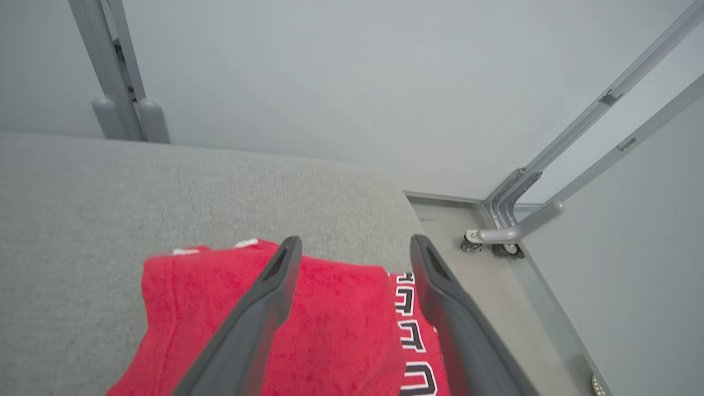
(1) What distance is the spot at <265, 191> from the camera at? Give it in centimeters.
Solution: 31 centimeters
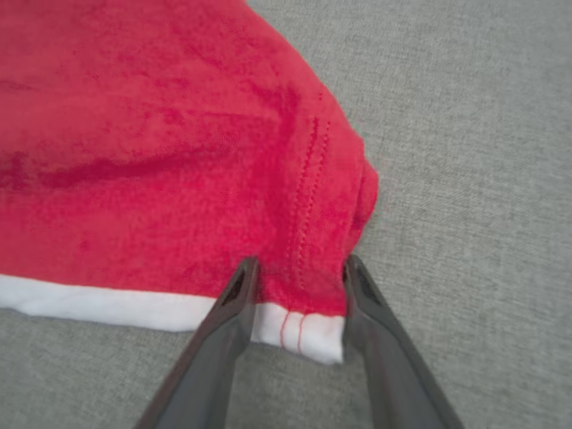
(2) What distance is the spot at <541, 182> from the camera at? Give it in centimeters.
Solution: 10 centimeters
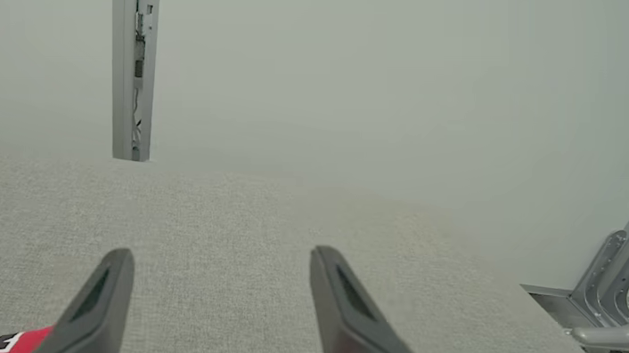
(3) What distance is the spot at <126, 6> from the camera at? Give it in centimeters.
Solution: 68 centimeters
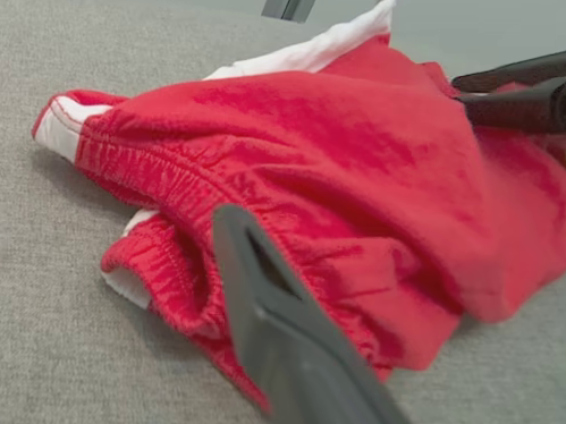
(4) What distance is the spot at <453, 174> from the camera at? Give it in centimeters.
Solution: 21 centimeters
